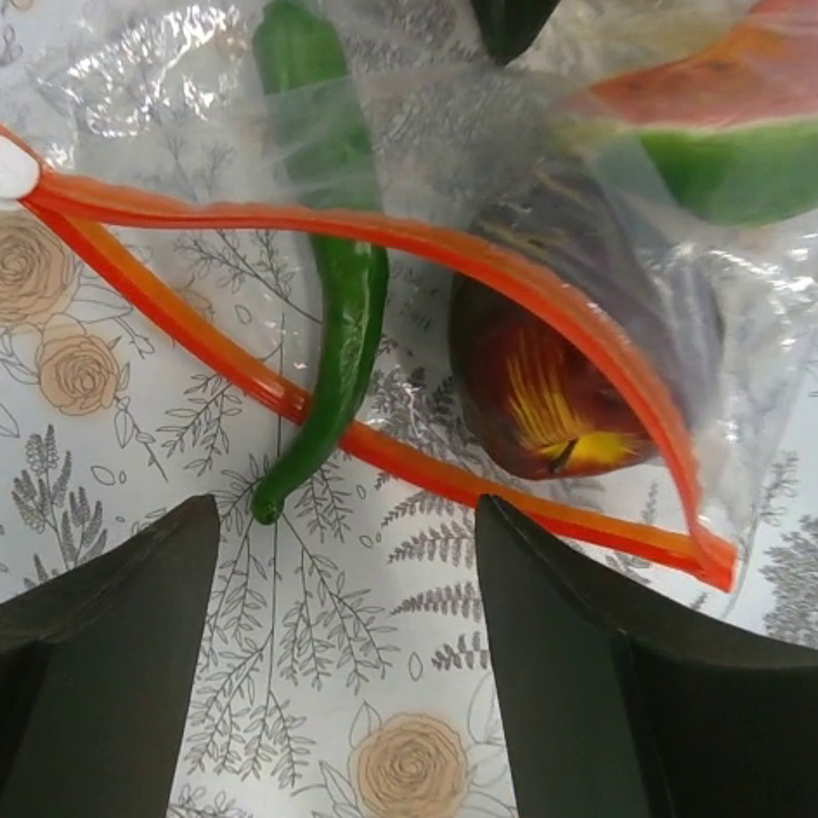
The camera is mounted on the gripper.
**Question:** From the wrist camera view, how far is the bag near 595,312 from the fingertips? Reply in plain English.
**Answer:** About 7.0 cm from the bag near 595,312.

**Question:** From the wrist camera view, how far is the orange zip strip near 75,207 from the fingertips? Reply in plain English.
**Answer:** About 9.7 cm from the orange zip strip near 75,207.

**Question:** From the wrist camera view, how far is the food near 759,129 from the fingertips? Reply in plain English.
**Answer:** About 13.9 cm from the food near 759,129.

